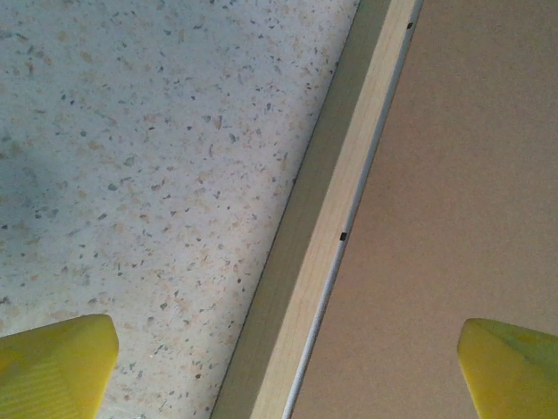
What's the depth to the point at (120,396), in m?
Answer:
0.135
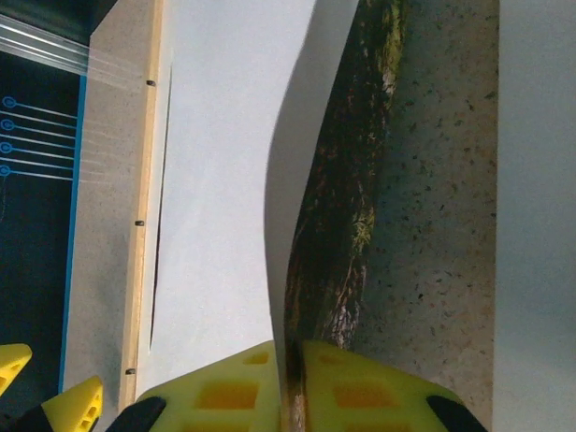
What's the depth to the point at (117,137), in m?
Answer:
0.456
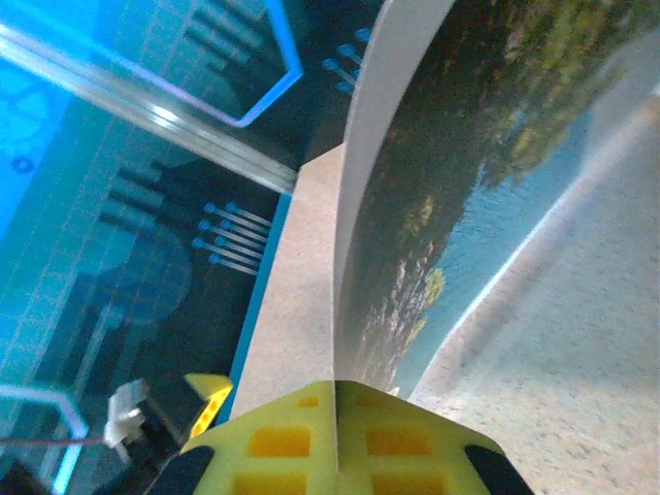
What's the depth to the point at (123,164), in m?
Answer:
0.712
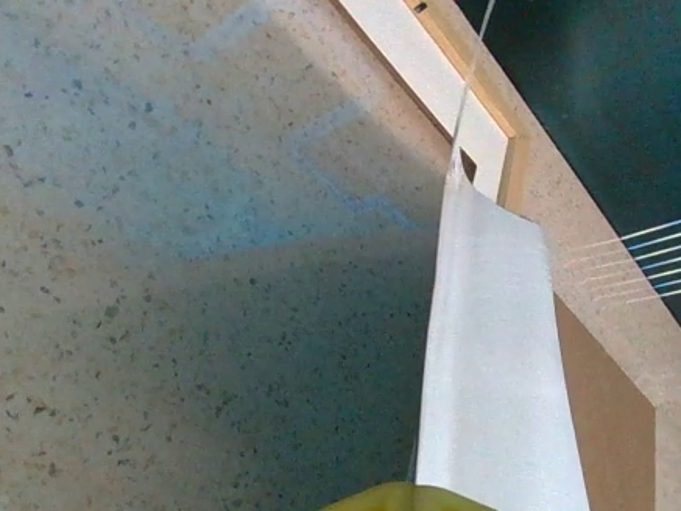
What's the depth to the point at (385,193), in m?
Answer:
0.343
